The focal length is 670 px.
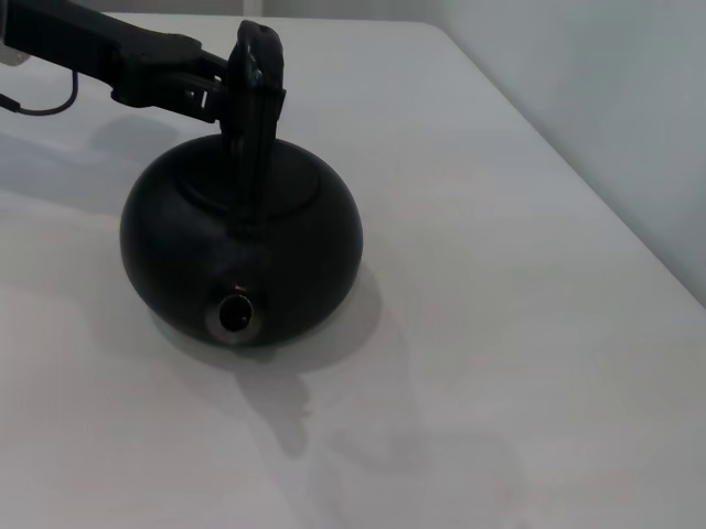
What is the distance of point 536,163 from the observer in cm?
54.2

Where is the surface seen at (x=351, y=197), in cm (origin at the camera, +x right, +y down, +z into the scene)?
(-0.5, -3.8, 36.6)

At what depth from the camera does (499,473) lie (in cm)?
32.4

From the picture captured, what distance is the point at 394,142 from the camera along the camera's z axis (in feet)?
1.75

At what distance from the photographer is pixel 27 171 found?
43.9cm

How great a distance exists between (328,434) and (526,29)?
419mm

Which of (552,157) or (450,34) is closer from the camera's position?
(552,157)

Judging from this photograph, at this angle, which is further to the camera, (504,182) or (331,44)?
(331,44)

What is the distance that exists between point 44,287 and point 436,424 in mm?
225

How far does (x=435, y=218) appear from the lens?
1.531 ft

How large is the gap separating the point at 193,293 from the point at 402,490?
0.13 metres

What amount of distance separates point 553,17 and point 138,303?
403 mm

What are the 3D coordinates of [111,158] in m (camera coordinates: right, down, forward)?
(-0.171, -0.074, 0.463)

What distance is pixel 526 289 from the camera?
426 millimetres

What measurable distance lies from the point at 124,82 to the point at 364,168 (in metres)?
0.20

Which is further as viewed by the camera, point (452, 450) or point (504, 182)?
point (504, 182)

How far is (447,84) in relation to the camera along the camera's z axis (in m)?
0.62

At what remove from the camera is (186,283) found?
30.6cm

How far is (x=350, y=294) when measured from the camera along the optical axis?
15.71 inches

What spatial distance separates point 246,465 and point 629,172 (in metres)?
0.36

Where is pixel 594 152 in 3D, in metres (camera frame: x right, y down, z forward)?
(0.184, -0.090, 0.531)

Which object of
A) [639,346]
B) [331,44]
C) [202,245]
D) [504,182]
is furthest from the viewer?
[331,44]

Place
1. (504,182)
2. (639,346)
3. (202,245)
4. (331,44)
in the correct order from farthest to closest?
(331,44) → (504,182) → (639,346) → (202,245)
